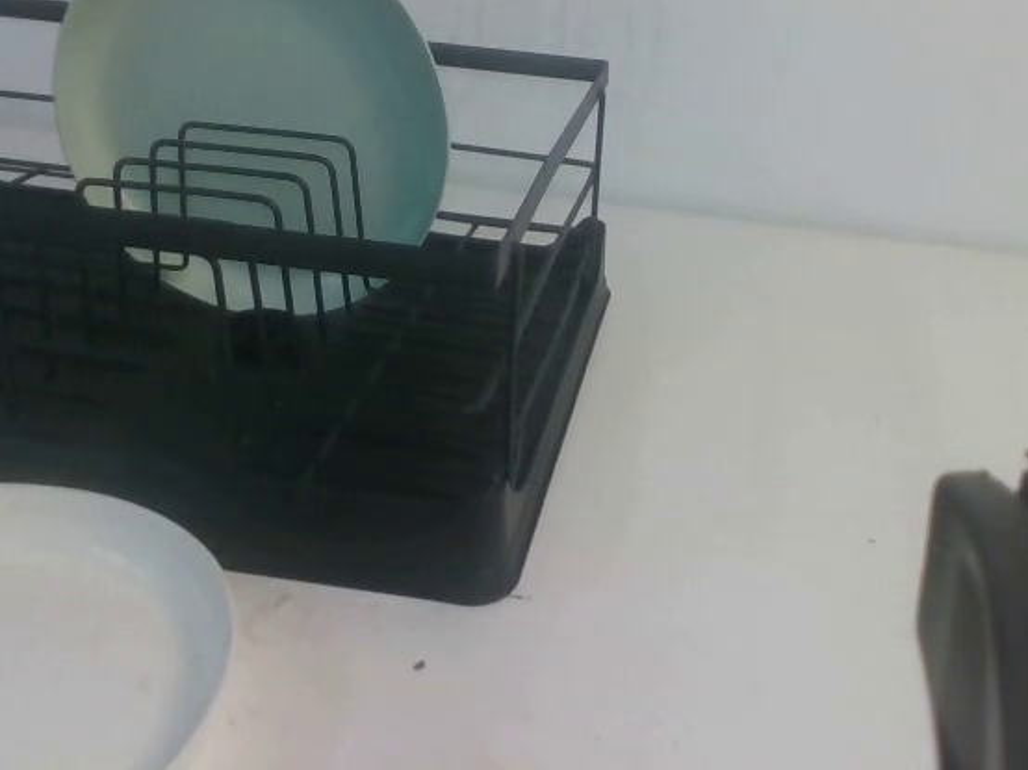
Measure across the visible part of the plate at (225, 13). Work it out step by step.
Real size ~ 16.5 cm
Edge pixels: (65, 20), (443, 111)
Apparent size = sqrt((443 - 65)**2 + (111 - 20)**2) = 389 px
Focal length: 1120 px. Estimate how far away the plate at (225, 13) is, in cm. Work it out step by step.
Distance = focal length * real size / apparent size = 1120 * 16.5 / 389 = 47.5 cm
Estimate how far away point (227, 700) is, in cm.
34.2
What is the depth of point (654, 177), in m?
0.772
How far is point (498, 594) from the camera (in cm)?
39.1
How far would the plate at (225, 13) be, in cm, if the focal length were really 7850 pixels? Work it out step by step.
Distance = focal length * real size / apparent size = 7850 * 16.5 / 389 = 333.0 cm
